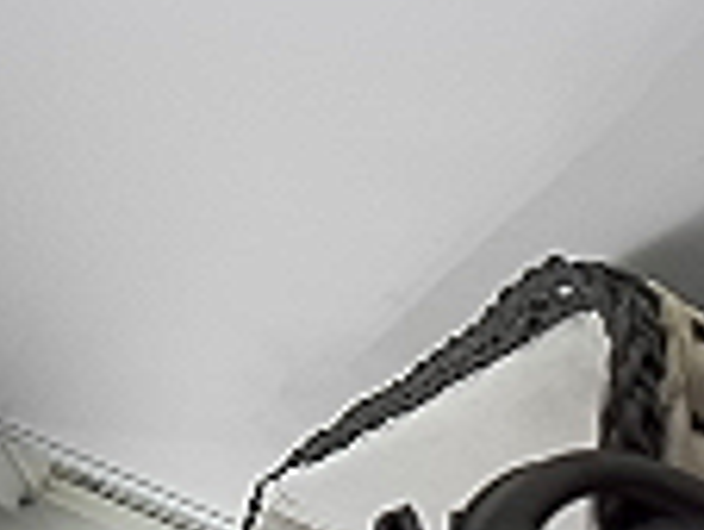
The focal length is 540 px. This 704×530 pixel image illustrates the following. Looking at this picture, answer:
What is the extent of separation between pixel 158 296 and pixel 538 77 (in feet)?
1.448

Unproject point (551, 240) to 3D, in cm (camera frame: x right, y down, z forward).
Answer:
(12.5, -1.5, 34.1)

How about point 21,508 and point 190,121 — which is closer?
point 190,121

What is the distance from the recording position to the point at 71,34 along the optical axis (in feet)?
1.105

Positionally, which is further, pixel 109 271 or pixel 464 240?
pixel 109 271

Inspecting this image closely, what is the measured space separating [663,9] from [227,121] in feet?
0.802

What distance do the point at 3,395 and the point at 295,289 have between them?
3.312 feet

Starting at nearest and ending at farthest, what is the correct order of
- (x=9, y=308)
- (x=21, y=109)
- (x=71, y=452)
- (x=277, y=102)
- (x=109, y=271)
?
(x=277, y=102), (x=21, y=109), (x=109, y=271), (x=9, y=308), (x=71, y=452)

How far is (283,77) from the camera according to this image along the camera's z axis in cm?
31.3

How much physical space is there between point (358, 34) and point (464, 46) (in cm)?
5.4

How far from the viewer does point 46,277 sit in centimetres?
62.3

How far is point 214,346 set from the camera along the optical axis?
2.034ft

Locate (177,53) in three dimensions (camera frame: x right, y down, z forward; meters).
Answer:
(-0.103, -0.126, 0.323)

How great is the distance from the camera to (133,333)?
670 millimetres

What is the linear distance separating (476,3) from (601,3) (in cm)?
5.3

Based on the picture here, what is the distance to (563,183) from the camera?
0.308 metres

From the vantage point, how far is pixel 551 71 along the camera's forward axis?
0.861 feet

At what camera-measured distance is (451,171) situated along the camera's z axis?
32.6 cm

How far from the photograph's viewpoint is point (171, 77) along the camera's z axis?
33.8 cm

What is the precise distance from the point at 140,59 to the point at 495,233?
24.8 centimetres

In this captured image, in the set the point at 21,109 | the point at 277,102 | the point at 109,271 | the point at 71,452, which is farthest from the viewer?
the point at 71,452

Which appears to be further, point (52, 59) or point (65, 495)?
point (65, 495)

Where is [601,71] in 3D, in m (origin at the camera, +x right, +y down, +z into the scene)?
(0.116, -0.090, 0.255)
